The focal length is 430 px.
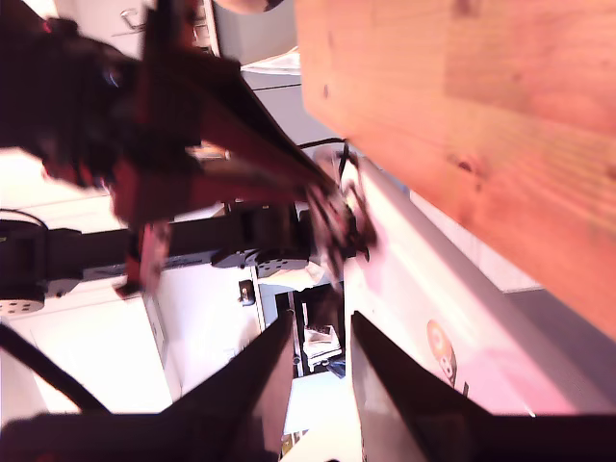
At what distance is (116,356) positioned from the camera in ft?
8.686

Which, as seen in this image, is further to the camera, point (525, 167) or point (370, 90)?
point (370, 90)

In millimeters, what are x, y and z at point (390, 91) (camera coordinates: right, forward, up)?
(70, 405, 131)

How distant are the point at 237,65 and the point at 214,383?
0.155 meters

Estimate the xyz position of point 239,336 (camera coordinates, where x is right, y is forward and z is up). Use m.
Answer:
(-0.503, 2.903, -0.687)

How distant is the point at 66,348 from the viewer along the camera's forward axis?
2.598m

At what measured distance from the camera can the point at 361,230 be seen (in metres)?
0.550

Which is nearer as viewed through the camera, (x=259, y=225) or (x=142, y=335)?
(x=259, y=225)

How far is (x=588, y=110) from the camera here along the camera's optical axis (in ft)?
0.617

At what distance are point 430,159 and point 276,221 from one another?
21.1 cm

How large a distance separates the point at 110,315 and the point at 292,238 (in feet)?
7.896

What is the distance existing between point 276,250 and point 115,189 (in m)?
0.310

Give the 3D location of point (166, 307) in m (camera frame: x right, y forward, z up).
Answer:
(-0.945, 2.776, -0.471)

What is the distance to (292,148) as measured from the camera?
0.178 m

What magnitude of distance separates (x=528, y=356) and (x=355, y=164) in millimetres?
322

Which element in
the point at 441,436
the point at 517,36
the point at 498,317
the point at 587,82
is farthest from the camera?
the point at 498,317

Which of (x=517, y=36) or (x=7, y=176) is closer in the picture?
(x=517, y=36)

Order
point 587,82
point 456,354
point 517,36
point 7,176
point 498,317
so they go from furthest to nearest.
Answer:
point 7,176
point 456,354
point 498,317
point 517,36
point 587,82

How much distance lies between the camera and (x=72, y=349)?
260.4 cm

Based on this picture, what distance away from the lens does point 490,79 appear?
253 millimetres

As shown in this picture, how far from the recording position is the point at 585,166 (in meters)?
0.194

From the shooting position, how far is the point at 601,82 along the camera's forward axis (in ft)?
0.590

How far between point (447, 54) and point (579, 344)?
198 mm
